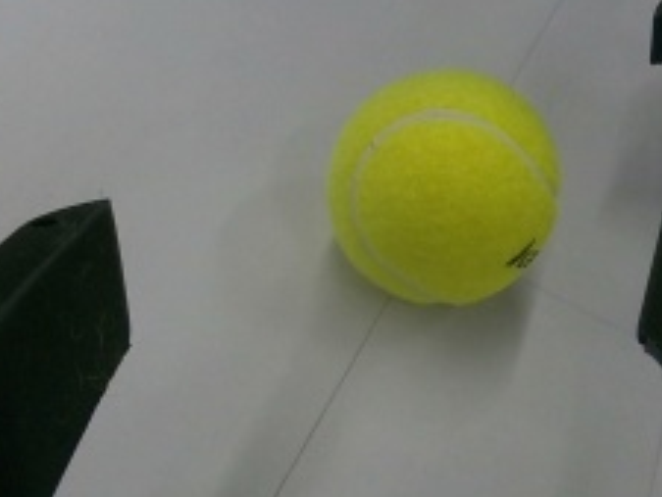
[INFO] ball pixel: [448, 186]
